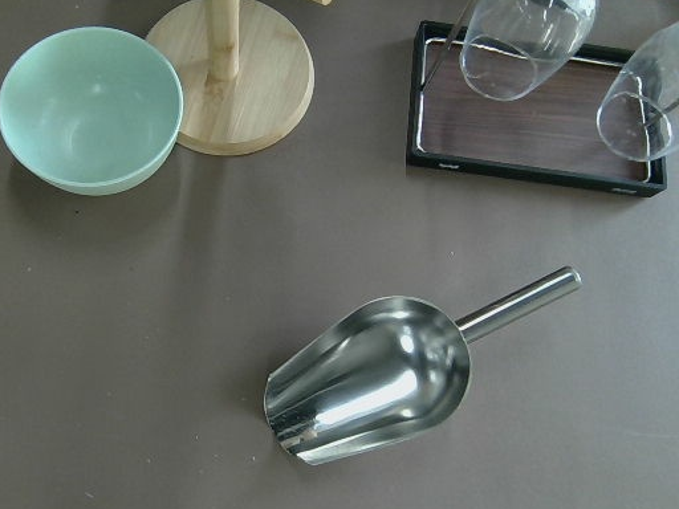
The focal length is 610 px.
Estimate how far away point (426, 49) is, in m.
0.535
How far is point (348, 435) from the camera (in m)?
0.433
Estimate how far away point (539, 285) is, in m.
0.436
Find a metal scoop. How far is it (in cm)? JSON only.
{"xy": [385, 374], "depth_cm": 43.8}
